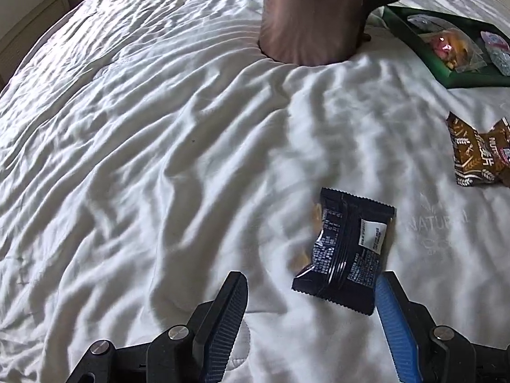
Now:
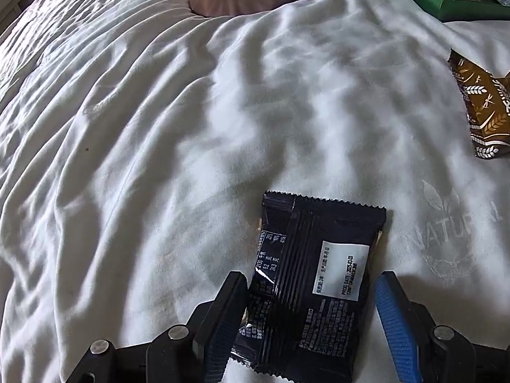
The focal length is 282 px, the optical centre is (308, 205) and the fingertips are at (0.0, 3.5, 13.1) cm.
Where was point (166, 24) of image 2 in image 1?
[248, 61]
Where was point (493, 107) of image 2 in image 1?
[472, 153]
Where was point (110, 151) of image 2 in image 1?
[211, 146]
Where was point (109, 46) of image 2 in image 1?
[202, 67]
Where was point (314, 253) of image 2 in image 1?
[354, 223]
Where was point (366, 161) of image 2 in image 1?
[387, 178]
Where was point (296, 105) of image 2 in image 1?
[346, 139]
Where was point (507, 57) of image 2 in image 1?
[492, 118]
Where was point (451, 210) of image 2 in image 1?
[436, 212]
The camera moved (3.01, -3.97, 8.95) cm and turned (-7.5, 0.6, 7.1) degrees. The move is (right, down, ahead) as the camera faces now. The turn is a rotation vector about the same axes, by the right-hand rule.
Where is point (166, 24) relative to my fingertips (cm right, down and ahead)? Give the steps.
In image 1: (248, 61)
Lens distortion: too large to triangulate
Depth by eye ≈ 20.3 cm
Right of the camera ≈ -13.6 cm
Down from the camera ≈ -17.3 cm
From the fingertips = (right, down, depth) - fingertips = (-13.6, -17.3, 20.3) - (0.0, 3.5, 13.1) = (-13.6, -20.8, 7.2) cm
Between the fingers? no
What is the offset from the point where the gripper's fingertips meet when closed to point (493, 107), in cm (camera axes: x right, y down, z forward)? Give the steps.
In image 1: (472, 153)
Lens distortion: too large to triangulate
Depth by eye ≈ 15.4 cm
Right of the camera ≈ 12.6 cm
Down from the camera ≈ -6.7 cm
From the fingertips = (right, down, depth) - fingertips = (12.6, -6.7, 15.4) - (0.0, 3.5, 13.1) = (12.6, -10.2, 2.3) cm
Between the fingers? no
